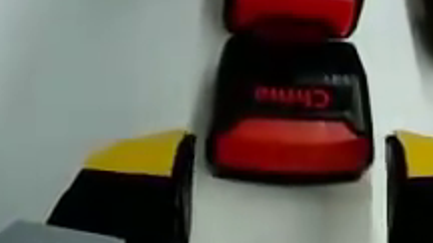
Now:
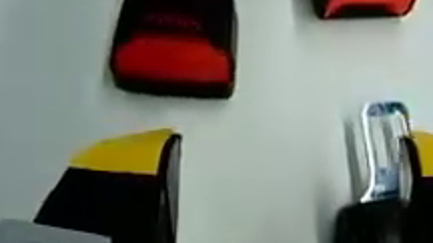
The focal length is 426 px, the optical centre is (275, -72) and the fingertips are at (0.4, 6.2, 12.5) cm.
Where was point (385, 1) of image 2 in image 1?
out of view
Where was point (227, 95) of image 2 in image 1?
[358, 176]
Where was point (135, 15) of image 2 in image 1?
[240, 88]
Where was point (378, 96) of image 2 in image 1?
out of view
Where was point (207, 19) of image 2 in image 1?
[336, 88]
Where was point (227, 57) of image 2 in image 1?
[367, 138]
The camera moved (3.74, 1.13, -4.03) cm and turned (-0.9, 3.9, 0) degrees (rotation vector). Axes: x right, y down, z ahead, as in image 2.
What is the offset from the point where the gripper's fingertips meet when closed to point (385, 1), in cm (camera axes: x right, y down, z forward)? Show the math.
In image 1: out of view, so can't triangulate
Estimated depth ≈ 19.4 cm
Right of the camera ≈ 5.2 cm
Down from the camera ≈ 3.4 cm
From the fingertips = (right, down, depth) - fingertips = (5.2, 3.4, 19.4) - (0.4, 6.2, 12.5) = (4.8, -2.8, 6.9) cm
If I closed now, would that point be between the fingertips? no
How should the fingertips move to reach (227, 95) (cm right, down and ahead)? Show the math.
In image 1: (358, 176)
Lens distortion: too large to triangulate
Estimated depth ≈ 16.3 cm
Right of the camera ≈ -1.9 cm
Down from the camera ≈ 6.8 cm
From the fingertips = (right, down, depth) - fingertips = (-1.9, 6.8, 16.3) - (0.4, 6.2, 12.5) = (-2.3, 0.6, 3.8) cm
If I closed now, would that point be between the fingertips? no
